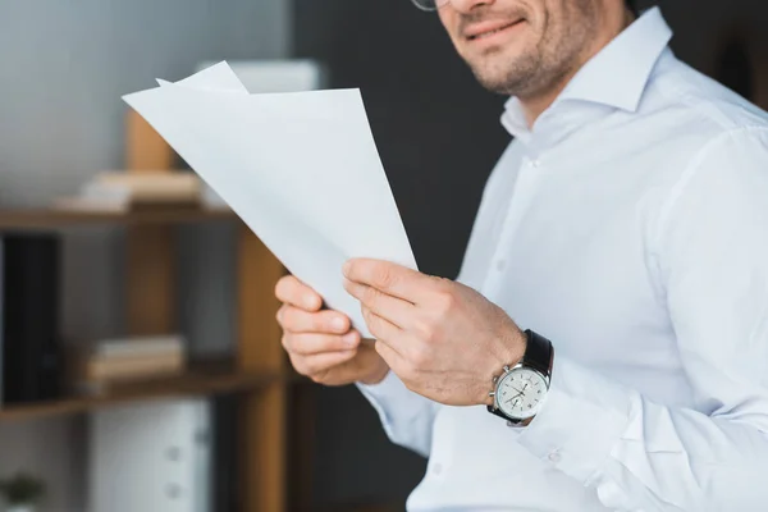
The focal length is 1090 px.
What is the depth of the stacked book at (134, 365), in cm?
292.0
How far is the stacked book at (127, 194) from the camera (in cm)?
290.8
